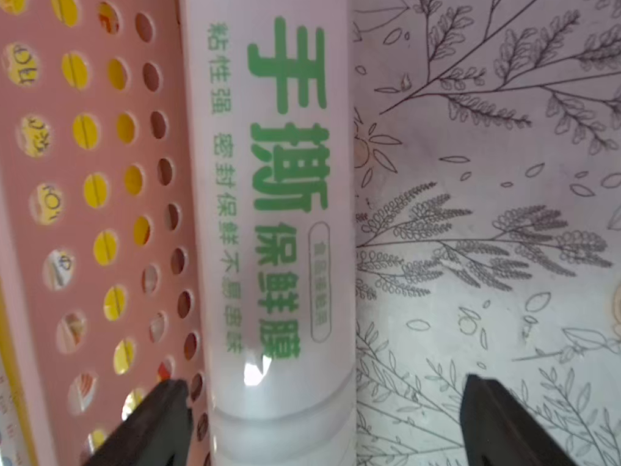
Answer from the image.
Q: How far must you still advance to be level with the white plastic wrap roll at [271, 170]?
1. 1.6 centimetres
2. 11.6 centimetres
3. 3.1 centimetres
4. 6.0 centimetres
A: 3. 3.1 centimetres
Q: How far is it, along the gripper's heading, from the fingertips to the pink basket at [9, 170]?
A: 1.6 centimetres.
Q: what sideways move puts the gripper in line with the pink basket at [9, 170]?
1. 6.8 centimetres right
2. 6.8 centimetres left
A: 2. 6.8 centimetres left
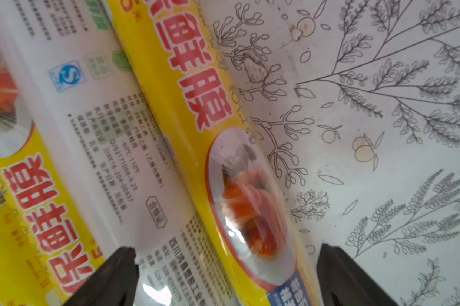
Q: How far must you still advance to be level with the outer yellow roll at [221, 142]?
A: 2.9 centimetres.
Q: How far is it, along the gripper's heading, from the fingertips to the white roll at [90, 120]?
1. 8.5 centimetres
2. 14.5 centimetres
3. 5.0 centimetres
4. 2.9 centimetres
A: 4. 2.9 centimetres
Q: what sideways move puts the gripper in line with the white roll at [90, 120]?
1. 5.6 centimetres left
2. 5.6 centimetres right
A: 1. 5.6 centimetres left
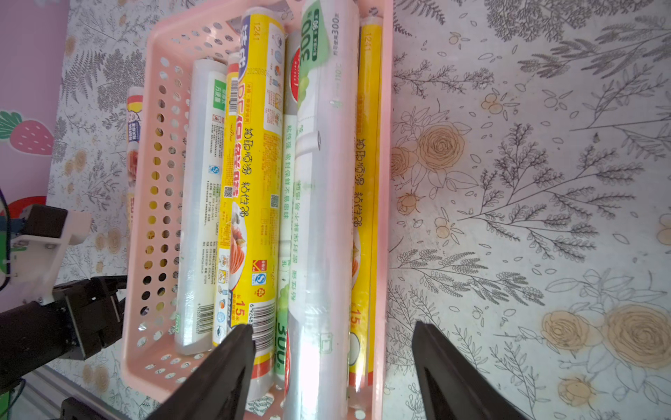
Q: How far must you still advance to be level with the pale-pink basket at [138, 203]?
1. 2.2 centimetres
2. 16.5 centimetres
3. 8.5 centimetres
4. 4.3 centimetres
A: 2. 16.5 centimetres
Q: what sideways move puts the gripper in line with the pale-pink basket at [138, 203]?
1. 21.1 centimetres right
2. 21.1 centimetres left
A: 2. 21.1 centimetres left
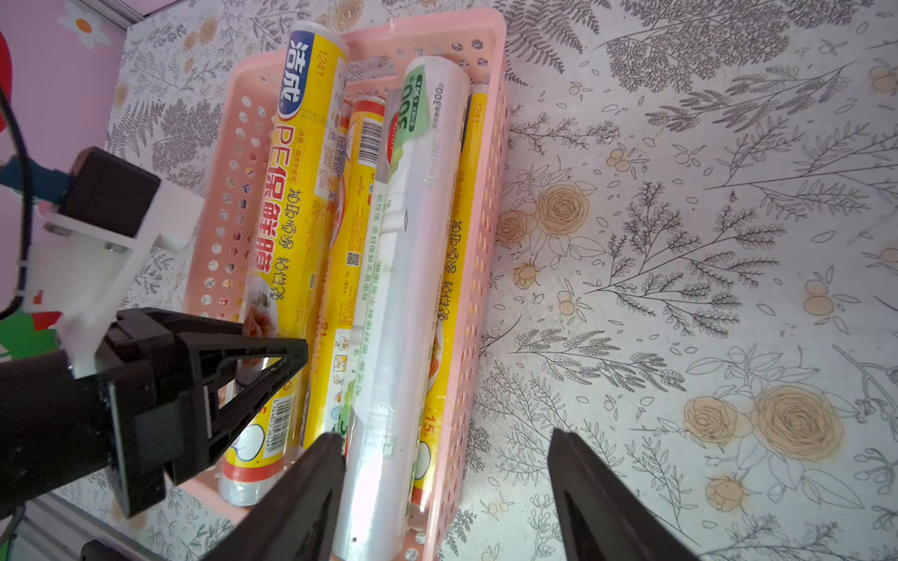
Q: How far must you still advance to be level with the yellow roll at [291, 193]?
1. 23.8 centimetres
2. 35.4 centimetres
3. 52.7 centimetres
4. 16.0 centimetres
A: 4. 16.0 centimetres
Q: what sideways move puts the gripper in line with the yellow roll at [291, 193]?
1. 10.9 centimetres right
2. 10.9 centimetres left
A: 2. 10.9 centimetres left
